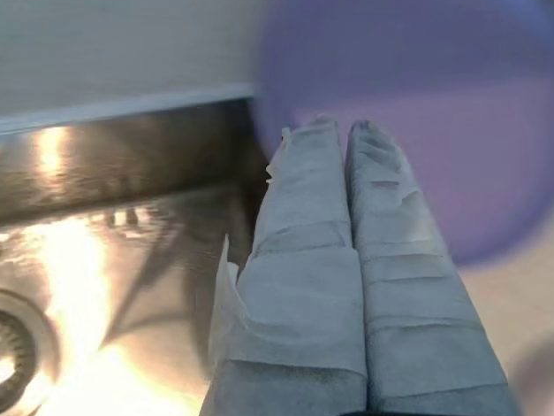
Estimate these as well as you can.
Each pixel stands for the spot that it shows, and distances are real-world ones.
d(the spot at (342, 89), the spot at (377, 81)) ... 2 centimetres
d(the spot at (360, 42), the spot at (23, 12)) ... 20 centimetres
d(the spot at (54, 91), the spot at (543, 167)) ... 28 centimetres
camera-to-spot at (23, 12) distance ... 33 centimetres
